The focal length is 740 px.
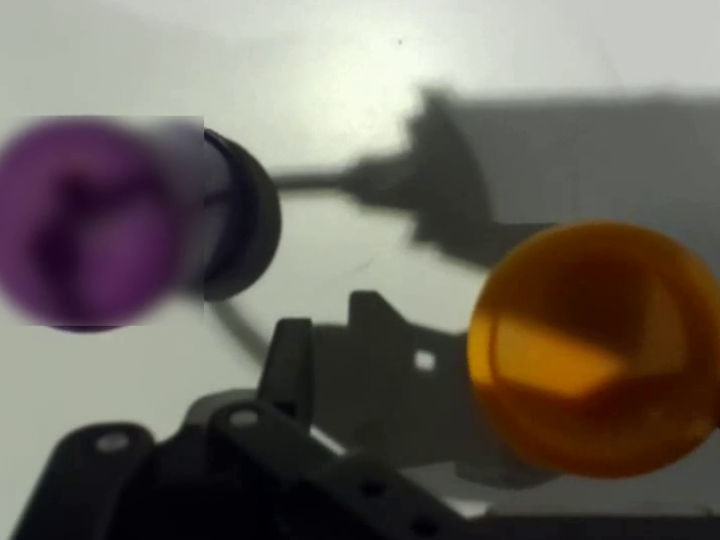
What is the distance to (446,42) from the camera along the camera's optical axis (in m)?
0.189

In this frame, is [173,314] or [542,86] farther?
[173,314]

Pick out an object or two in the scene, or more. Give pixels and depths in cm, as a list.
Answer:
- cup [603, 349]: 14.5 cm

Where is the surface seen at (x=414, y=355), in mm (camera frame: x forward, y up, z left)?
(207, -24, -15)

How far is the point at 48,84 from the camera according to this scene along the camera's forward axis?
0.685 ft

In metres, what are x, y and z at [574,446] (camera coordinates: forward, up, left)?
(0.147, -0.035, -0.043)

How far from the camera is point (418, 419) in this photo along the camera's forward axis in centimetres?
21.1

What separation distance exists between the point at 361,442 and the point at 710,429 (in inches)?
3.97

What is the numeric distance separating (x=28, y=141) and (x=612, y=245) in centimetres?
11.9

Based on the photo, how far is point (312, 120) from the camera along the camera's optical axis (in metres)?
0.199

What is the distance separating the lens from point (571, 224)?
149 millimetres

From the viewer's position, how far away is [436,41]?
189 mm

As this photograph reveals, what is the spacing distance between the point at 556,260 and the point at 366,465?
0.067 metres

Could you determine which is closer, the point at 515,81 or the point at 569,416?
the point at 569,416

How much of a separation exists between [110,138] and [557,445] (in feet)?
0.356

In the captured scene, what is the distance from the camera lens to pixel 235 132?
203 millimetres

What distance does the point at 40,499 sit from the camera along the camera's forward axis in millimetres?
97

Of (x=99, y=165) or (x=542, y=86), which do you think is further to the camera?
(x=542, y=86)
